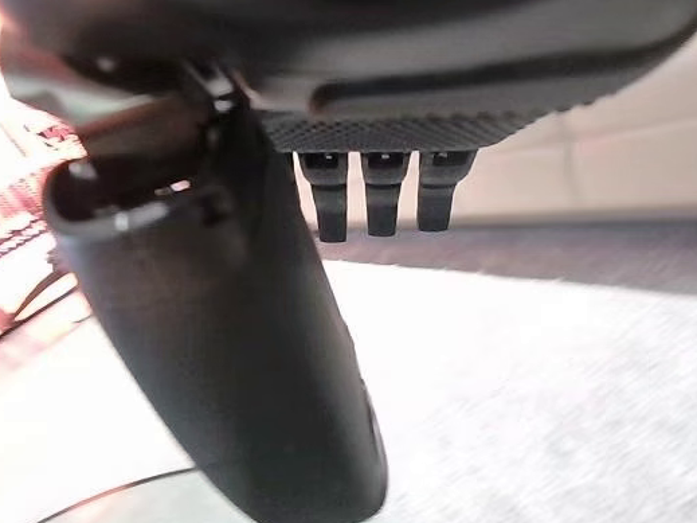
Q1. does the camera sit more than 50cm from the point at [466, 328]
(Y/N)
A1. Y

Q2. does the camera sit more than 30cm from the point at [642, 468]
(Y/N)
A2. Y

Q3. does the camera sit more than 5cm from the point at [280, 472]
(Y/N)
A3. Y

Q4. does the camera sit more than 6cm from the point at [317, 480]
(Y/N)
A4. Y

